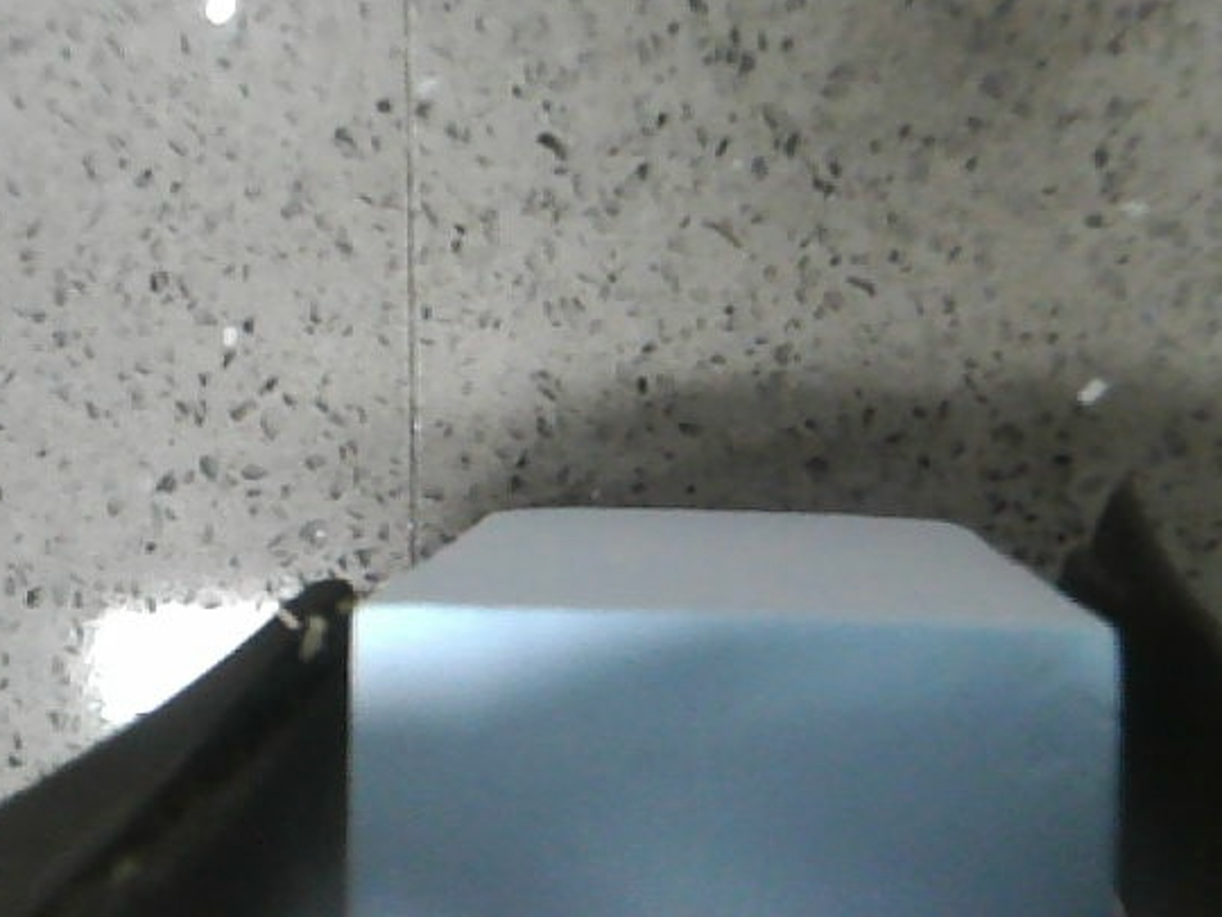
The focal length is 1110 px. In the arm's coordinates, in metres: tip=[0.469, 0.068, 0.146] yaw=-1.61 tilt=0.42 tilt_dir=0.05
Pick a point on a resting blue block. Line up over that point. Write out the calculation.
Resting blue block: at (623, 712)
Spot straight below the gripper: (718, 653)
Offset right in the image ≈ -0.006 m
Offset up in the image ≈ 0.003 m
Image right, in the arm's axes = (cos(yaw), sin(yaw)) = (cos(-1.61), sin(-1.61)) = (-0.039, -0.999)
Image up, in the arm's axes = (-sin(yaw), cos(yaw)) = (0.999, -0.039)
Move = offset right × image right + offset up × image up = -0.006 × (-0.039, -0.999) + 0.003 × (0.999, -0.039) = (0.003, 0.006) m
Goal = tip + move = (0.469, 0.068) + (0.003, 0.006) = (0.472, 0.074) m
Distance to move = √(0.003² + 0.006²) = 0.007 m
Lined up before moving (within 0.02 m)? 0.007 < 0.02, so yes
